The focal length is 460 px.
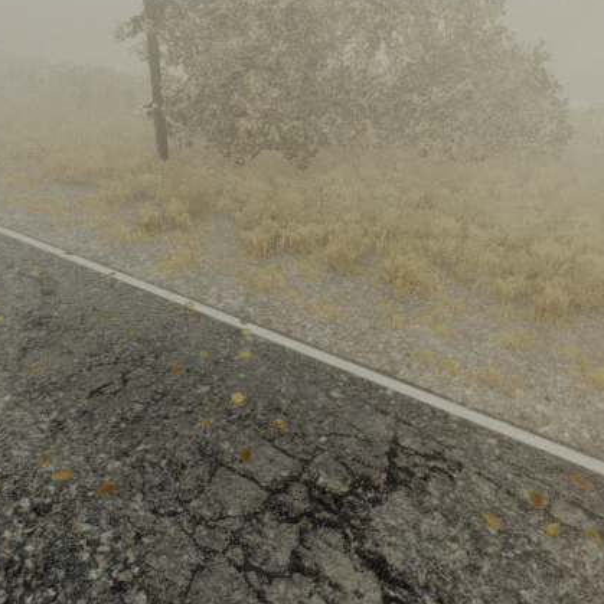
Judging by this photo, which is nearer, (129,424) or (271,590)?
(271,590)

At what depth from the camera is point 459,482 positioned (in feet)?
13.1

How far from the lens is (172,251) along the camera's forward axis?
812 centimetres

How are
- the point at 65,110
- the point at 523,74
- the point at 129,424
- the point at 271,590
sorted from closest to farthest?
the point at 271,590, the point at 129,424, the point at 523,74, the point at 65,110

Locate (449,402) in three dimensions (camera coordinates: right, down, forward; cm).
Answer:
(155, 103, 485)

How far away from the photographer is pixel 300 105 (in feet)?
37.4

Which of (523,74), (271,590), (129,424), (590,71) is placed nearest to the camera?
(271,590)

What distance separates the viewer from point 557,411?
4911mm

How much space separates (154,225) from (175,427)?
558cm

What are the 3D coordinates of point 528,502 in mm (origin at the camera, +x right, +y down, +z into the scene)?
(1852, 1611, 3825)

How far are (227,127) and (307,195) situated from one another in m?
4.22

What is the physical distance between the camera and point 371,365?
5537mm

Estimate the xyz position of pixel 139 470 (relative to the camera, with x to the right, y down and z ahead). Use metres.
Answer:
(-1.35, 1.39, 4.10)

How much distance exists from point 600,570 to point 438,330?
3.17 m

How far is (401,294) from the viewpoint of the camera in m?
6.86

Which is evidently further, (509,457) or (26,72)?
(26,72)

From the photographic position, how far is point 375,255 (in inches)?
322

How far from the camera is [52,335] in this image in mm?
5808

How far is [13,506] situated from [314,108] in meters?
10.6

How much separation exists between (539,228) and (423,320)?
3902 mm

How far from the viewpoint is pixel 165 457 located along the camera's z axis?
4.22 m

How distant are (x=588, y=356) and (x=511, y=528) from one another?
3.04 m

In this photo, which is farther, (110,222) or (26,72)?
(26,72)
